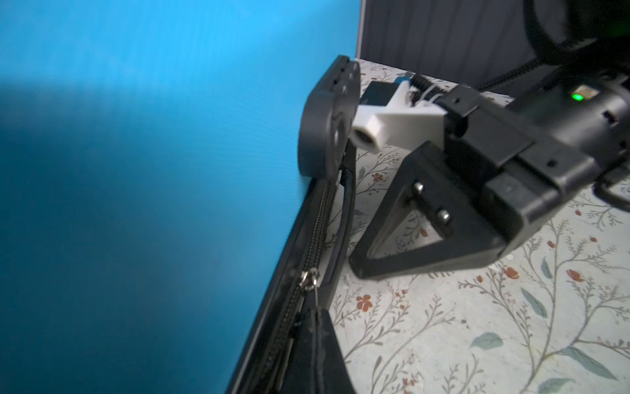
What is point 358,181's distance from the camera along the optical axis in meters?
0.297

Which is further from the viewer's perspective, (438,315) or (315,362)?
(438,315)

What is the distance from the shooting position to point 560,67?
12.0 centimetres

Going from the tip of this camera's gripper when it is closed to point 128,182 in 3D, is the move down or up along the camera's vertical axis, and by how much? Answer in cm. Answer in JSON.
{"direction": "up", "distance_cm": 5.3}

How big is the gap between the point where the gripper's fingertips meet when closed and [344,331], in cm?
9.9

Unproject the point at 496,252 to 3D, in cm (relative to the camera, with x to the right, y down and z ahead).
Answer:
(8.5, 2.4, 10.3)

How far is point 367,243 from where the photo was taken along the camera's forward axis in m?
0.143

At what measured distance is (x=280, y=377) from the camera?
0.087 m

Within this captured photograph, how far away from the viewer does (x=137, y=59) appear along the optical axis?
0.125ft

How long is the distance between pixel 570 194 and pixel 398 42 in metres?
0.717

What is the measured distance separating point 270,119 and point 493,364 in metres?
0.218

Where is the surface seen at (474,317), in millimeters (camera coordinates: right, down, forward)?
(131, 93, 182)

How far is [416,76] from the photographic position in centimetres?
18.0

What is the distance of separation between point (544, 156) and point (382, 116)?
3.73 inches

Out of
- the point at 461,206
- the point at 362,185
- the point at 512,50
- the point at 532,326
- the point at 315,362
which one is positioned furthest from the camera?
the point at 512,50

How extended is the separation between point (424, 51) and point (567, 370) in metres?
0.676

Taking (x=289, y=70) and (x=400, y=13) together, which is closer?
(x=289, y=70)

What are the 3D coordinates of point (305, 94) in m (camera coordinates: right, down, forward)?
(-0.004, -0.038, 0.088)

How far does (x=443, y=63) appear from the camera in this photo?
23.21 inches

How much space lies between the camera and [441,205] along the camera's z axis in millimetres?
115

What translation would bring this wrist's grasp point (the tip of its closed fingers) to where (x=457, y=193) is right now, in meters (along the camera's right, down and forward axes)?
(0.073, -0.053, 0.019)

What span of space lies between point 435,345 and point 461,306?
42 millimetres

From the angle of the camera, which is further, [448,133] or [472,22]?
[472,22]

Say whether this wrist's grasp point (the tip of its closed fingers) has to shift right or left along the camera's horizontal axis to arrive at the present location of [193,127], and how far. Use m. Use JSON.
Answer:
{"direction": "left", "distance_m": 0.025}

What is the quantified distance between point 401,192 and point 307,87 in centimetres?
8.0

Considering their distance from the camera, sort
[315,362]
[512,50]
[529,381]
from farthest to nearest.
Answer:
1. [512,50]
2. [529,381]
3. [315,362]

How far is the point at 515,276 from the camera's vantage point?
205 mm
